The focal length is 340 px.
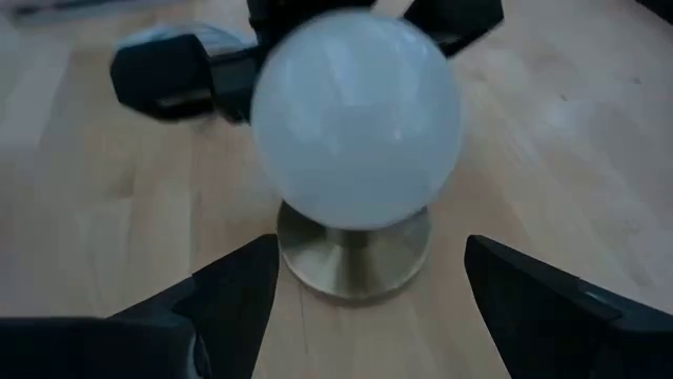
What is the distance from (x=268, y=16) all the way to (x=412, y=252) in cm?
15.3

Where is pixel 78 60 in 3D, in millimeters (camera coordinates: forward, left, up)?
(341, 261, 130)

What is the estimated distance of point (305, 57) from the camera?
0.372 ft

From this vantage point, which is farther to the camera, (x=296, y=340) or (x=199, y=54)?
(x=296, y=340)

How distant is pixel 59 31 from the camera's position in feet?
1.215

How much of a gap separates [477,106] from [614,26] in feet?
0.643

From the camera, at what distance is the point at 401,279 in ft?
0.669

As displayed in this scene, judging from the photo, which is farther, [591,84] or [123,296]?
[591,84]

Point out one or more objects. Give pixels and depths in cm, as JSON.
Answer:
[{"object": "globe", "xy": [357, 117], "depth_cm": 11.2}]

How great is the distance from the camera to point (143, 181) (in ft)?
0.834

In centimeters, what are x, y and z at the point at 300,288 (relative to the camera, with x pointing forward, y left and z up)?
(20.5, 2.3, -5.8)

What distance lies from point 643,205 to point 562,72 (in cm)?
14.1

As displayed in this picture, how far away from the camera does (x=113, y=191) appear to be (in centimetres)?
25.0

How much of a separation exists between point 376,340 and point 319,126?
0.424 ft

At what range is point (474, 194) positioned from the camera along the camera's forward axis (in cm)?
23.8

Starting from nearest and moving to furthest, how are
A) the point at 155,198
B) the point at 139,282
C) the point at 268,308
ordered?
the point at 268,308 → the point at 139,282 → the point at 155,198

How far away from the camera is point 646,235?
21.6 cm

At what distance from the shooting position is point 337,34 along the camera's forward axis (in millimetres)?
114
